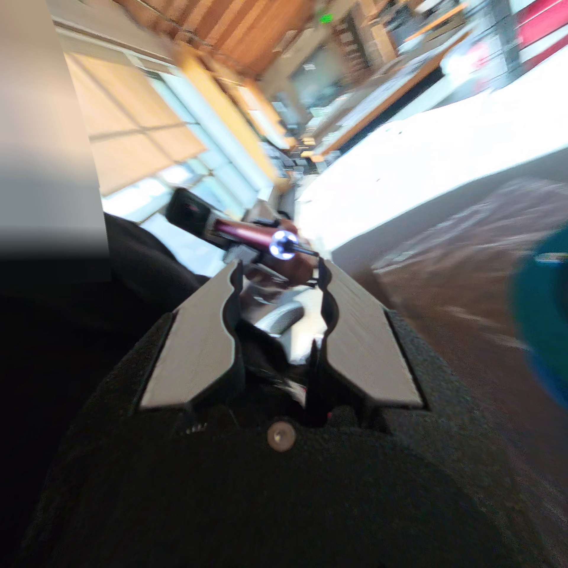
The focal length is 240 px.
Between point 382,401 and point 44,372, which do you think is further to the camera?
point 44,372

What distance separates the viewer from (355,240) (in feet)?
1.297

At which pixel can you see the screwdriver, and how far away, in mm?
(245, 236), 192 mm

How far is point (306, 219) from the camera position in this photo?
62.7 cm

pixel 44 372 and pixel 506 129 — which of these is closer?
pixel 44 372

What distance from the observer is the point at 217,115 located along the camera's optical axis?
14.018ft

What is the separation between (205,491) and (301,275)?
0.258 m

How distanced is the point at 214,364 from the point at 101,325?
0.234 metres

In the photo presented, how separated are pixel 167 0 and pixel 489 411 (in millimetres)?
5825

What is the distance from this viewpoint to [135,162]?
7.008ft

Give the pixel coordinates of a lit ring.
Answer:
[282, 249]

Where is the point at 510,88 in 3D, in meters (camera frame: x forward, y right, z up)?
(0.398, 0.377, 0.326)

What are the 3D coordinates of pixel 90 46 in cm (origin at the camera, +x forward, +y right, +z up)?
(243.4, -197.5, 242.5)

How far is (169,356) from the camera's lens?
74 mm

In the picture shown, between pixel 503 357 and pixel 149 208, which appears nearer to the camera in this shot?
pixel 503 357

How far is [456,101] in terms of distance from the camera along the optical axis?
1.644ft

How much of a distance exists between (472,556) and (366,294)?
0.075m

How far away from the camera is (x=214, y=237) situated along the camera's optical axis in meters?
0.310

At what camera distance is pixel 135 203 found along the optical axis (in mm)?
2222
